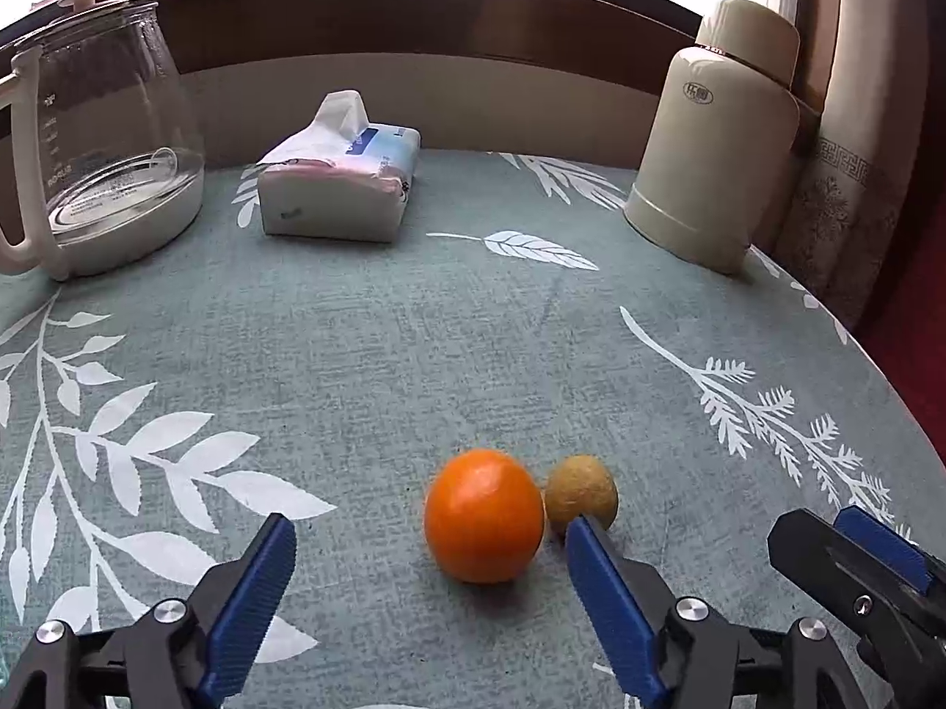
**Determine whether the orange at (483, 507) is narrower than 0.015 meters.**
No.

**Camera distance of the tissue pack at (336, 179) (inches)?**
It's roughly 10 inches from the lens.

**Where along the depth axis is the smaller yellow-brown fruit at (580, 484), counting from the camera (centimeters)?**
The depth is 14 centimeters.

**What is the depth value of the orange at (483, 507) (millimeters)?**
It's roughly 125 millimeters from the lens.

